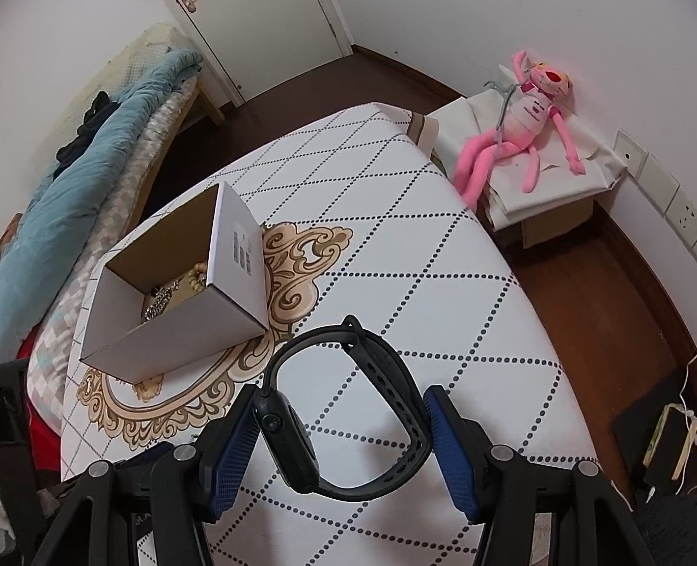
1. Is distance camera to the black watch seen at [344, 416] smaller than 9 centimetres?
No.
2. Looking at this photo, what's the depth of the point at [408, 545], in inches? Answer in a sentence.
Along the camera's viewing axis, the point at [408, 545] is 5.0 inches out.
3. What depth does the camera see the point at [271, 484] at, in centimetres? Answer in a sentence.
The distance between the lens and the point at [271, 484] is 16.8 centimetres.
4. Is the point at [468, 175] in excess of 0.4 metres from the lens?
Yes.
